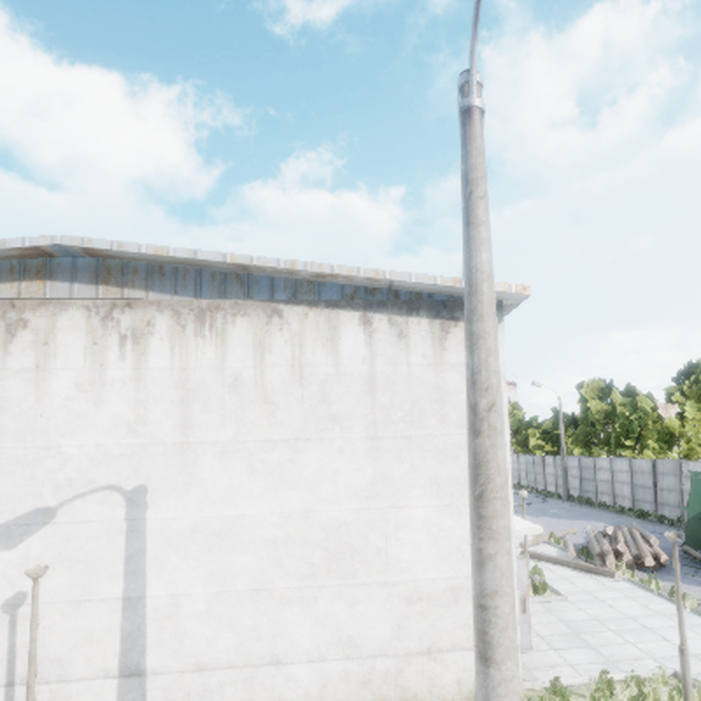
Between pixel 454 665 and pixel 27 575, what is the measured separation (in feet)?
24.3

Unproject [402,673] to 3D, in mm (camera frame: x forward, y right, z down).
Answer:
(9953, 993, 5969)

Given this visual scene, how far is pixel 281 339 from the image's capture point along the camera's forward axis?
1104 centimetres

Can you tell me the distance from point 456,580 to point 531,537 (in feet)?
69.0

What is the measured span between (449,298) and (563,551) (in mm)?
18836

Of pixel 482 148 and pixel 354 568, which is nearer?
pixel 482 148

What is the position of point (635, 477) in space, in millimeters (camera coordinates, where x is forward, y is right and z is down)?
(36345, 19843, 8888)

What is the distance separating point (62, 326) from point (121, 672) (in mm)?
6237

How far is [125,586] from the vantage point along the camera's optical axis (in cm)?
1025

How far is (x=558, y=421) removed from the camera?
5038 centimetres

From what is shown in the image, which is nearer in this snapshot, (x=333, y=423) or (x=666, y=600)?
(x=333, y=423)

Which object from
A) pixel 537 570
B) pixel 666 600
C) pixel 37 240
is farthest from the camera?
pixel 537 570

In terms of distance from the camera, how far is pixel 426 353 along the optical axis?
1100 cm

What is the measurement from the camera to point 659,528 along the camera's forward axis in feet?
96.7

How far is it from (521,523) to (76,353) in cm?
1069

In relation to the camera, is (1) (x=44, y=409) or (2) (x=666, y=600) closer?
(1) (x=44, y=409)

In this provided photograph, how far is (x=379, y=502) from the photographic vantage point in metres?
10.5

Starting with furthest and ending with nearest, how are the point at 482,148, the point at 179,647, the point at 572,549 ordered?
the point at 572,549 → the point at 179,647 → the point at 482,148

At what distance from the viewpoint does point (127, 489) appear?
10.6 metres

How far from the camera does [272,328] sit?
36.3 ft

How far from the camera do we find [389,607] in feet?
33.3

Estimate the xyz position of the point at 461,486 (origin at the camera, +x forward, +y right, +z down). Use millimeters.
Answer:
(10543, 2203, 2661)

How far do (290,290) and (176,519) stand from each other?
4.74 m
